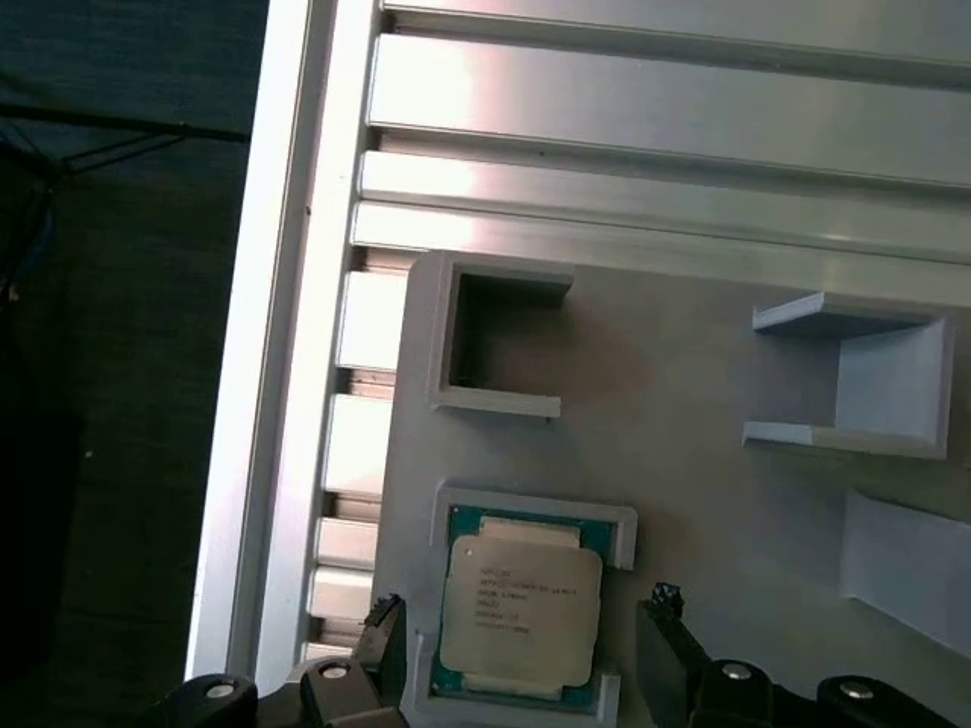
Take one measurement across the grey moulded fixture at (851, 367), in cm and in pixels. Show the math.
Physical span: about 3.7 cm
Opposite edges: (844, 450), (857, 298)
Apparent span = sqrt((857 - 844)^2 + (450 - 298)^2) = 153 px
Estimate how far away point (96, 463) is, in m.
1.037
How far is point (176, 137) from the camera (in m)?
0.942
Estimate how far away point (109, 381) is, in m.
1.043
